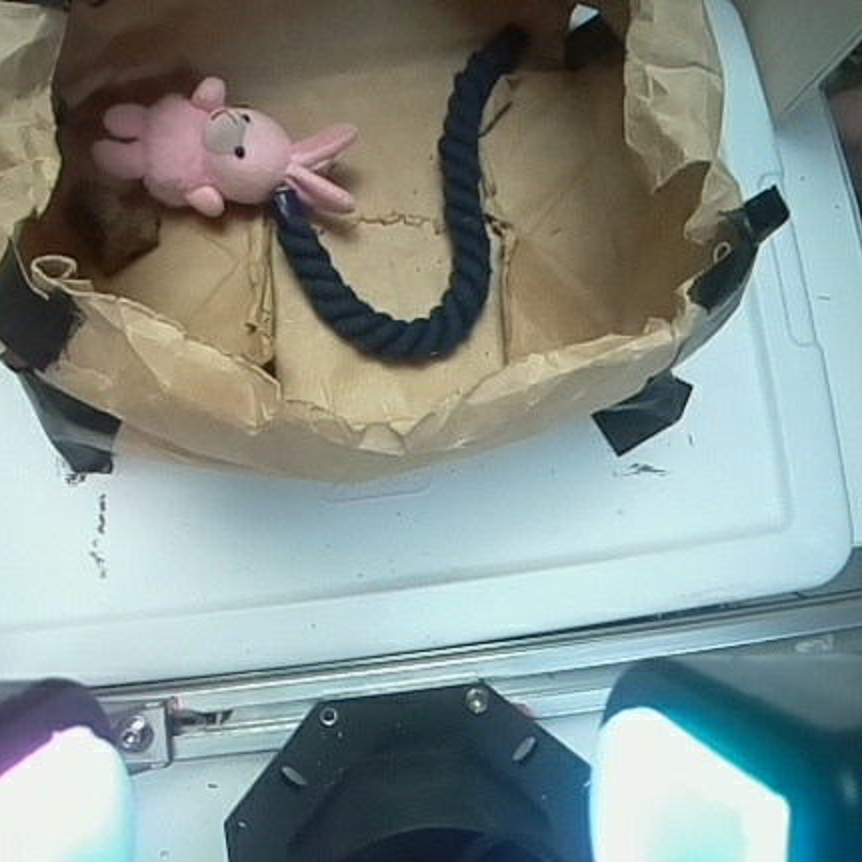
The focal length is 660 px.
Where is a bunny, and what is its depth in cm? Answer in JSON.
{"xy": [199, 151], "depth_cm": 26.8}
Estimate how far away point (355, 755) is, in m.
0.265
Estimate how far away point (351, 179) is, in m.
0.301
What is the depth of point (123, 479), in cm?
29.4
